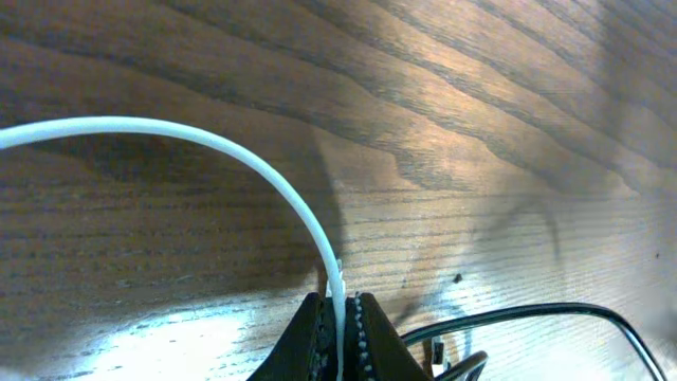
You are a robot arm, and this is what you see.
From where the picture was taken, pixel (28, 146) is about 64mm away.
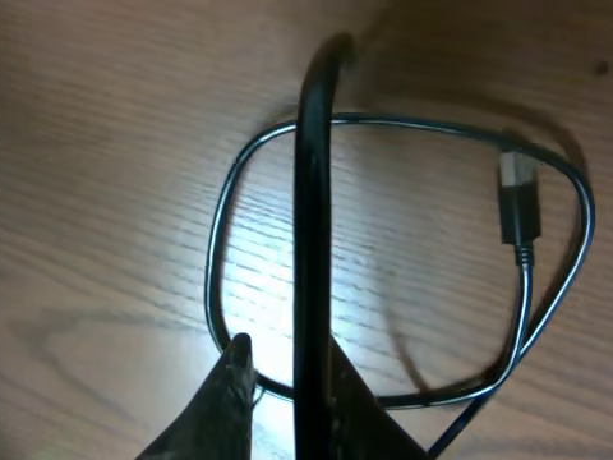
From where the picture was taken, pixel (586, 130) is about 152mm away.
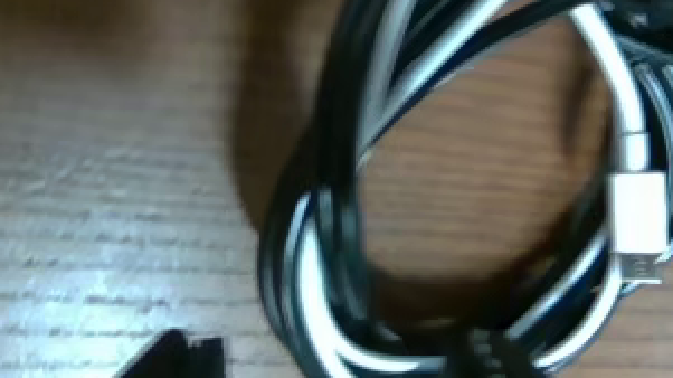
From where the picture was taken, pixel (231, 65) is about 137mm away.
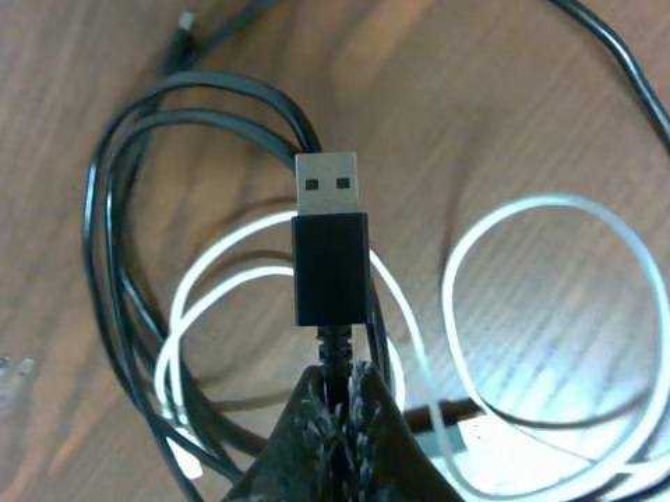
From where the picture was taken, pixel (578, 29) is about 173mm away.
